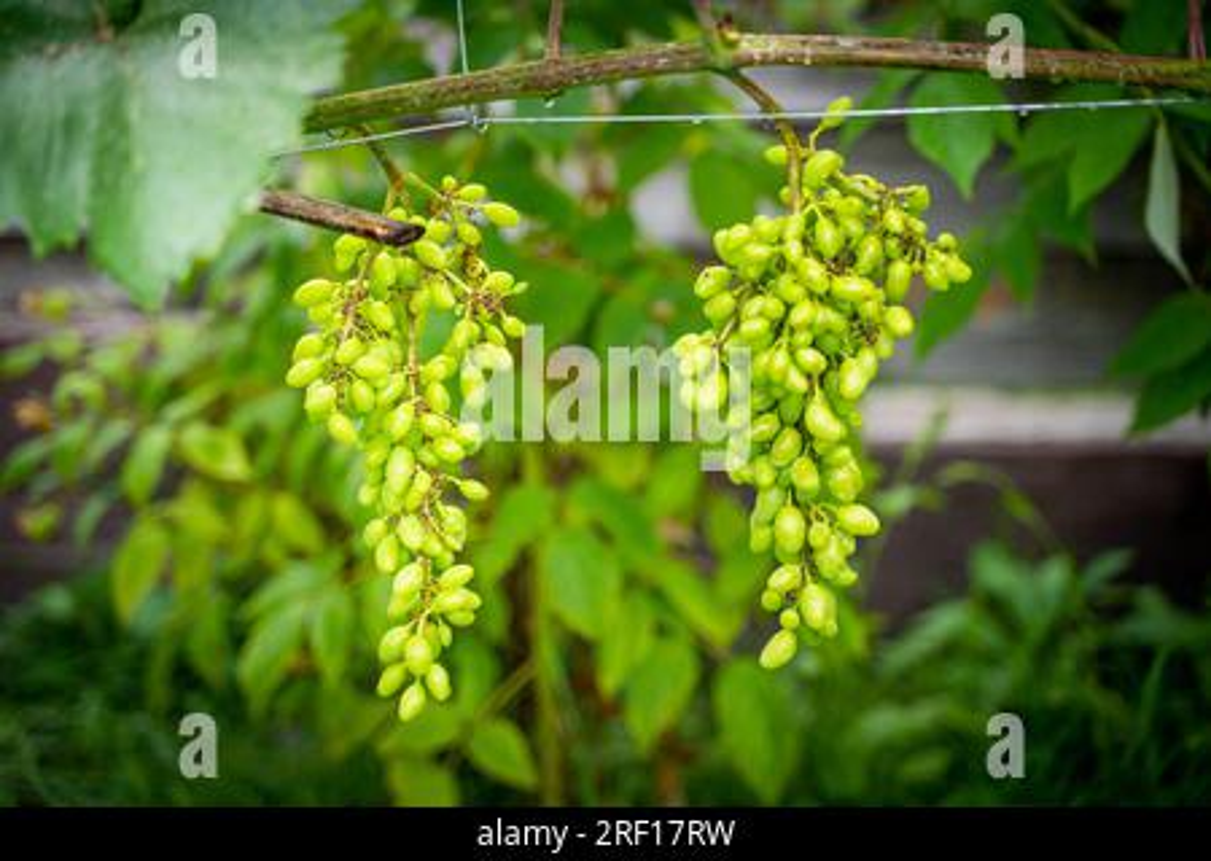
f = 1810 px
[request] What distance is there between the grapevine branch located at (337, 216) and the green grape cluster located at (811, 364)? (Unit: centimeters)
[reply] ~16.5 centimetres
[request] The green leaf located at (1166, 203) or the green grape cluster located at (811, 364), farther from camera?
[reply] the green leaf
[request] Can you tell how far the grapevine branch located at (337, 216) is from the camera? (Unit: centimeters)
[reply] ~60.4 centimetres
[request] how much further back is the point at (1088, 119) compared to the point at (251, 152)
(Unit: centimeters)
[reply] ~23.3 centimetres
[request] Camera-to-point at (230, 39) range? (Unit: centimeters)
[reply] ~58.6 centimetres
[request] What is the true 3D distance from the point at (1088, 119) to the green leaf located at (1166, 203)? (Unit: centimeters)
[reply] ~5.0 centimetres
